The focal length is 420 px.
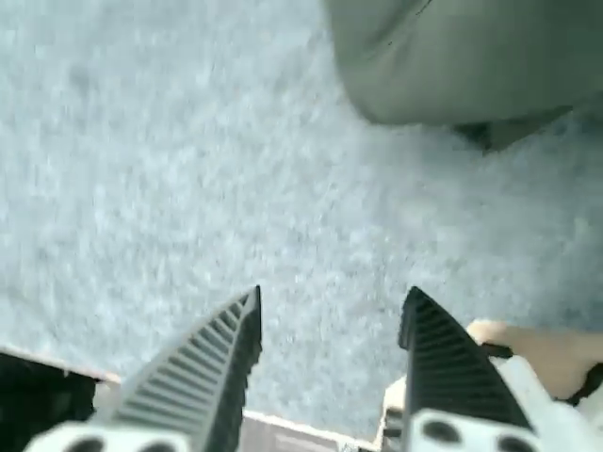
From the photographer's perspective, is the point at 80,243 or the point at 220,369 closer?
the point at 220,369

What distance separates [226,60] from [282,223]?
94 mm

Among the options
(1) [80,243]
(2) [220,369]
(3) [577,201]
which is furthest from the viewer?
(1) [80,243]

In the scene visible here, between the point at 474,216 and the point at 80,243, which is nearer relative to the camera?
the point at 474,216

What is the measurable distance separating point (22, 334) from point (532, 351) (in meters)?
0.328

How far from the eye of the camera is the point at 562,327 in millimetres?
215

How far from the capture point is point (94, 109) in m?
0.255

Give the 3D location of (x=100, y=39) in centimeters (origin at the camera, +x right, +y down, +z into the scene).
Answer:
(-11.5, -10.9, 24.7)

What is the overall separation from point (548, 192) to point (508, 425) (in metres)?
0.162

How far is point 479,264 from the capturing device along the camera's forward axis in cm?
21.9

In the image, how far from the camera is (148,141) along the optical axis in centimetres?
25.1

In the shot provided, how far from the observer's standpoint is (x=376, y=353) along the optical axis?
24.2cm

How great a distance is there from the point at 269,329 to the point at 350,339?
48 mm

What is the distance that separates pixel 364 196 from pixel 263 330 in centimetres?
10.1

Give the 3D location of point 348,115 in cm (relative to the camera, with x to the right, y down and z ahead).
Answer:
(2.5, -5.8, 22.2)

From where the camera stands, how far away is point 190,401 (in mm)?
83

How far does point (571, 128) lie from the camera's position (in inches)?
7.86

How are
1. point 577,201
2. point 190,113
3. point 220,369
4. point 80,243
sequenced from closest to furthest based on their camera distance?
point 220,369 < point 577,201 < point 190,113 < point 80,243

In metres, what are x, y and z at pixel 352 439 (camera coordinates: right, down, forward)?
(0.032, 0.127, 0.256)

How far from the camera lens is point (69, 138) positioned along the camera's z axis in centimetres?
26.3

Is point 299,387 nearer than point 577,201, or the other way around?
point 577,201

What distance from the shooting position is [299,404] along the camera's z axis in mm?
260

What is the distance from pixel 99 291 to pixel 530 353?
260mm
